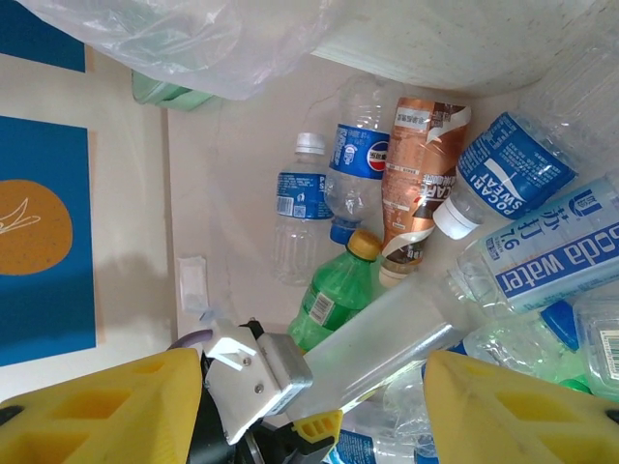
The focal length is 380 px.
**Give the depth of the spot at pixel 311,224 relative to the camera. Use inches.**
15.4

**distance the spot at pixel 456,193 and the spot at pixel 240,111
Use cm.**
38.6

